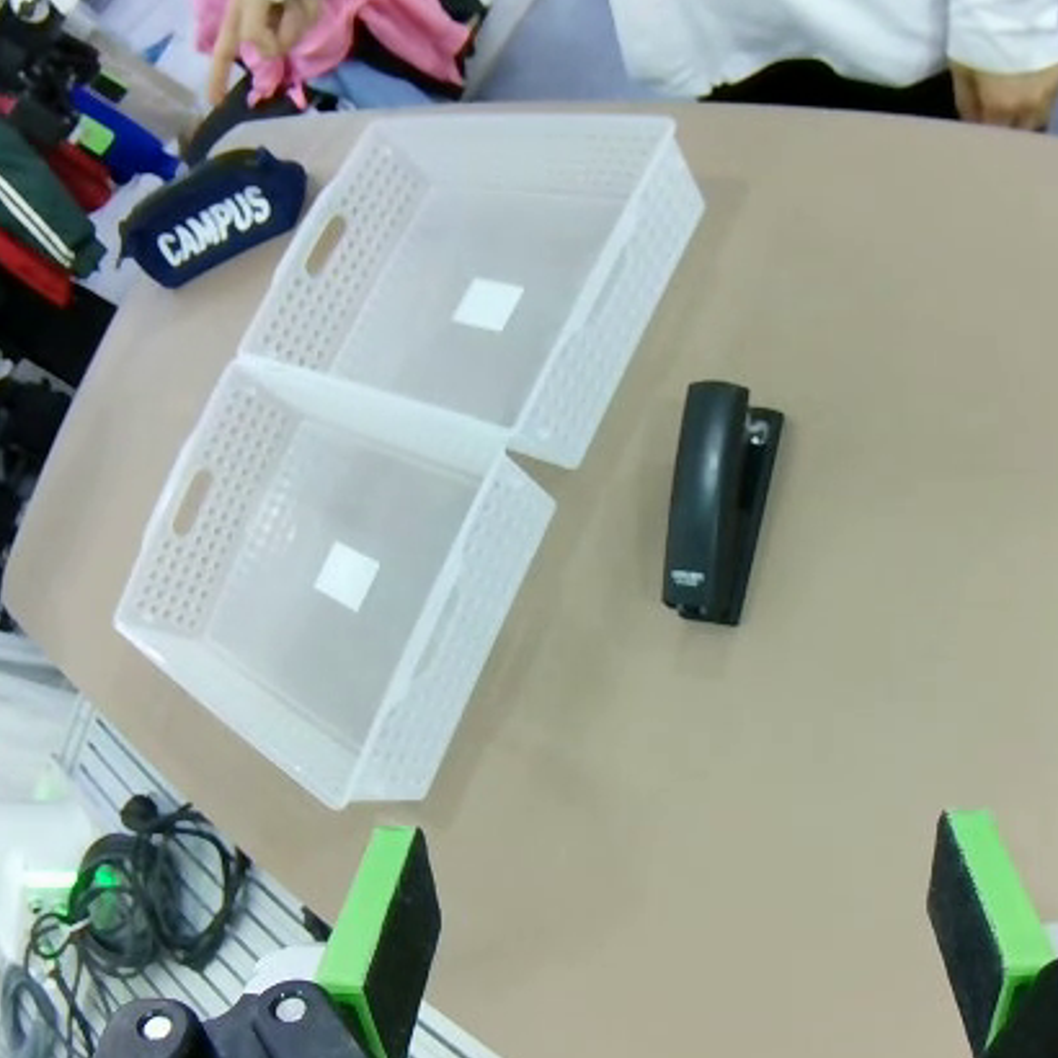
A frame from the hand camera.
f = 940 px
Prompt: length the stapler please
Use inches. Round it.
Response: Around 5 inches.

Prompt: Give me the range from the camera to the stapler. Use inches. Round it.
Response: Around 18 inches.

